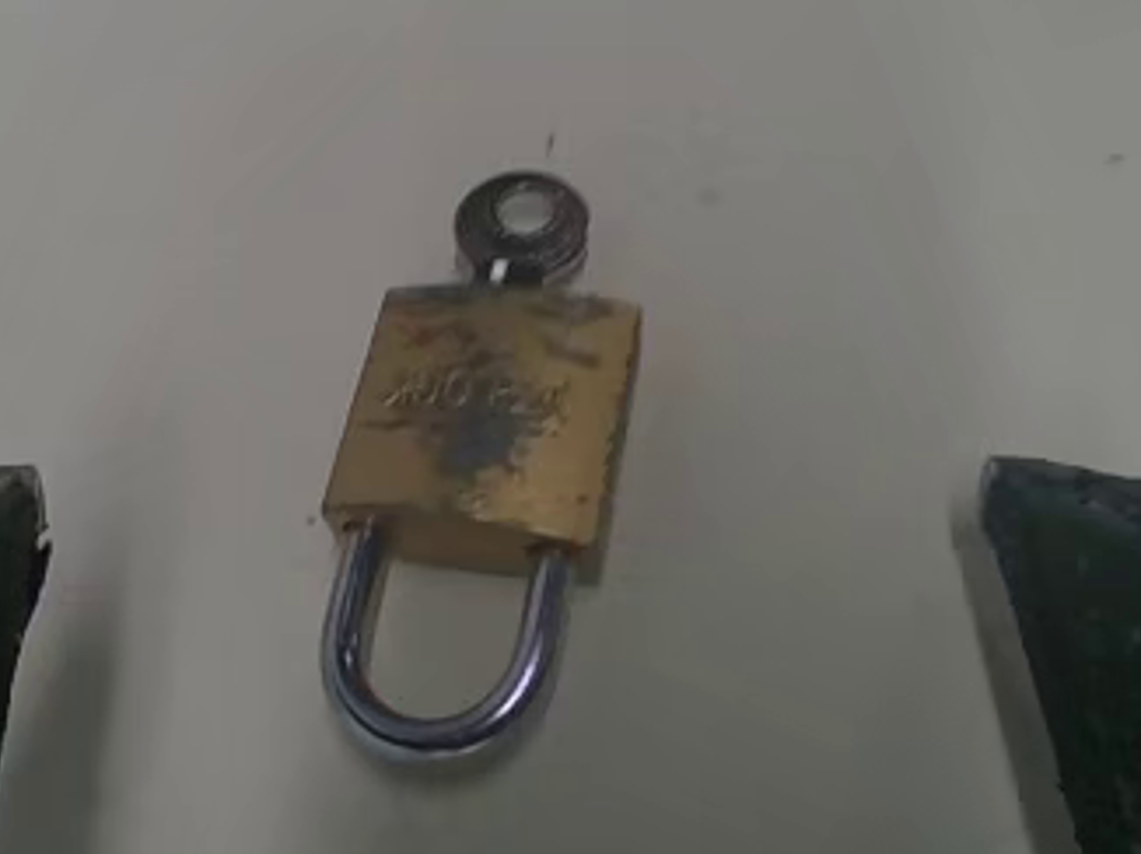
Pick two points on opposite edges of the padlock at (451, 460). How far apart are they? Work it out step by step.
Real size: about 2.2 cm
Edges: (345, 434), (610, 500)
Size in pixels = sqrt((610 - 345)^2 + (500 - 434)^2) = 273 px
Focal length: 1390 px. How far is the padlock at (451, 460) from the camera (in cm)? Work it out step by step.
Depth = focal length * real size / size in pixels = 1390 * 2.2 / 273 = 11.2 cm
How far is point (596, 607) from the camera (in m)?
0.114
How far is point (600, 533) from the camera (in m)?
0.113
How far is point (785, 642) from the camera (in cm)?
10.9
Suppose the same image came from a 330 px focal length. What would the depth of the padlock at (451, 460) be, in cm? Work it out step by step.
Depth = focal length * real size / size in pixels = 330 * 2.2 / 273 = 2.7 cm
